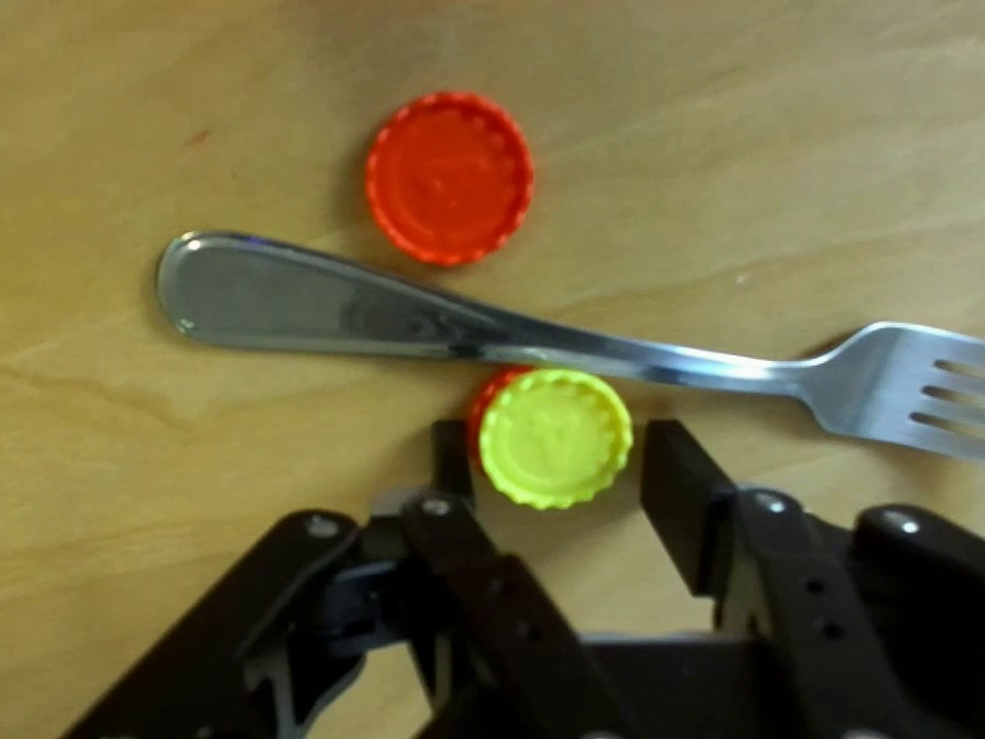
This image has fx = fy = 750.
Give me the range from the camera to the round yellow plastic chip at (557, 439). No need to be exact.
approx. 0.16 m
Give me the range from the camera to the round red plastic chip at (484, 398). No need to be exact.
approx. 0.16 m
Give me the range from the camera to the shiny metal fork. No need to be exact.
approx. 0.15 m
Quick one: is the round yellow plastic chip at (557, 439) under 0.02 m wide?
no
